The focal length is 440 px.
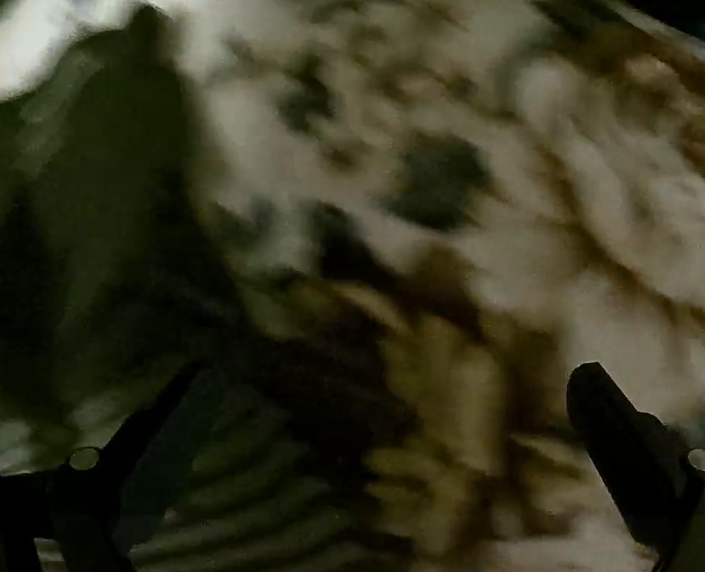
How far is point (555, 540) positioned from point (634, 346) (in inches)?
3.80

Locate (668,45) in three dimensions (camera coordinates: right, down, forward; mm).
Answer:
(158, -118, 153)

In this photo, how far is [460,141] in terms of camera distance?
0.189 meters

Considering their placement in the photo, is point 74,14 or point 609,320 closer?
point 609,320

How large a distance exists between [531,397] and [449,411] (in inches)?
1.42

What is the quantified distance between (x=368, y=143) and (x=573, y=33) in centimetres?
11.9

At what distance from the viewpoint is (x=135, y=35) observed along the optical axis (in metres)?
0.254

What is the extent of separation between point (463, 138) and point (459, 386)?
11.2 cm

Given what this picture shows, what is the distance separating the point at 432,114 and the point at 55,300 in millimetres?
261

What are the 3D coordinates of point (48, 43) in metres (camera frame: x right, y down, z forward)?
(-0.303, -0.220, 0.299)

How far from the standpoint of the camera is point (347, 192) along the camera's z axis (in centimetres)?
20.5

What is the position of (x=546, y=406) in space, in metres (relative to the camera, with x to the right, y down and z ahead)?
(0.082, 0.053, 0.171)

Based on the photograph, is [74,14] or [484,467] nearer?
[484,467]

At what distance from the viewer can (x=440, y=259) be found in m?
0.191

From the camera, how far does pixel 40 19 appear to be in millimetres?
312

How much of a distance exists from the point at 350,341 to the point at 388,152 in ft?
0.296

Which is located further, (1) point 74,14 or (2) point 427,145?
(1) point 74,14

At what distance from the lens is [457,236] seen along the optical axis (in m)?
0.188

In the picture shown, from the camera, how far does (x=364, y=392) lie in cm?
19.9

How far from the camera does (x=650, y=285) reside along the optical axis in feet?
0.516

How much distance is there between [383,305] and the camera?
7.82 inches
